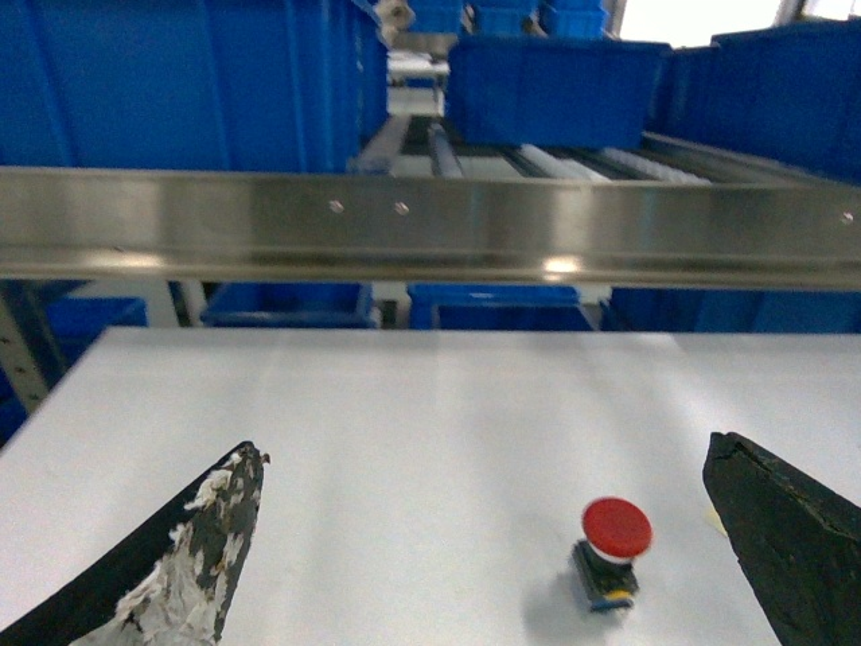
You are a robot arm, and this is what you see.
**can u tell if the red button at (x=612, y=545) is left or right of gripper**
In the photo, the red button at (x=612, y=545) is found to the right of the gripper.

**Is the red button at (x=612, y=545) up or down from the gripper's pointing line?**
In the gripper's frame, pointing straight at the red button at (x=612, y=545) requires the gripper to move down.

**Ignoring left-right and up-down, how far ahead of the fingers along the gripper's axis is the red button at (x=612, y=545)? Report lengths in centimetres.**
Ignoring sideways offset, the red button at (x=612, y=545) is ahead of the fingertips along the gripper's pointing direction by 11.8cm.

